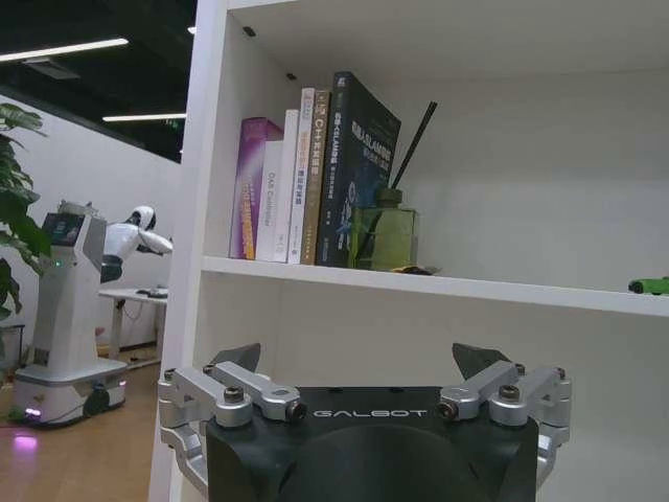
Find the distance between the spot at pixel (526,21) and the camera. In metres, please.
about 0.5 meters
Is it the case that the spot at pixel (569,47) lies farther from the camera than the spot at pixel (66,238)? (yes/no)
no
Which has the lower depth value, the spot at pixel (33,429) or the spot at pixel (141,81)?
the spot at pixel (33,429)
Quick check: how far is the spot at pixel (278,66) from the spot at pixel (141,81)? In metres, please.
about 6.8 meters
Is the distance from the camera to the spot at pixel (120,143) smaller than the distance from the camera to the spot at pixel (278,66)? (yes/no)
no
